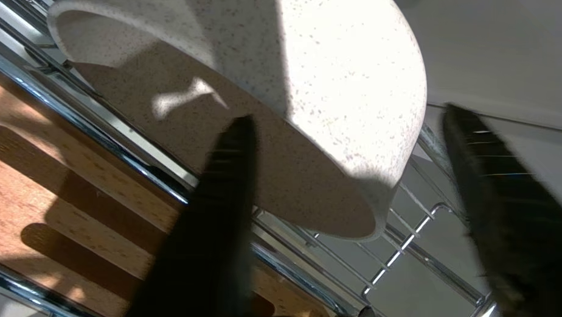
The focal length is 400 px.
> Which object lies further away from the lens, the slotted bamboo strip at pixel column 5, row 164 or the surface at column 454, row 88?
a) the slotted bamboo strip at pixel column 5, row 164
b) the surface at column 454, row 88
b
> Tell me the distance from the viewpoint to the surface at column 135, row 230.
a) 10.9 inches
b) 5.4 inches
b
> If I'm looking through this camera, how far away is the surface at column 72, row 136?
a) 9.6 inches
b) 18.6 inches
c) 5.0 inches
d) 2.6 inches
c
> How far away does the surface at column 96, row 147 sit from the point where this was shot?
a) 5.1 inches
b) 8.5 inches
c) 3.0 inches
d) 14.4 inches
a
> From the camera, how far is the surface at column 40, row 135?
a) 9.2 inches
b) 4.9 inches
b
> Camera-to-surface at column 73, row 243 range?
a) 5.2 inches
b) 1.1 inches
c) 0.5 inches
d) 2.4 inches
a
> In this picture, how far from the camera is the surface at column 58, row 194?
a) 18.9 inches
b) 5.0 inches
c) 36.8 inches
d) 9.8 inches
b
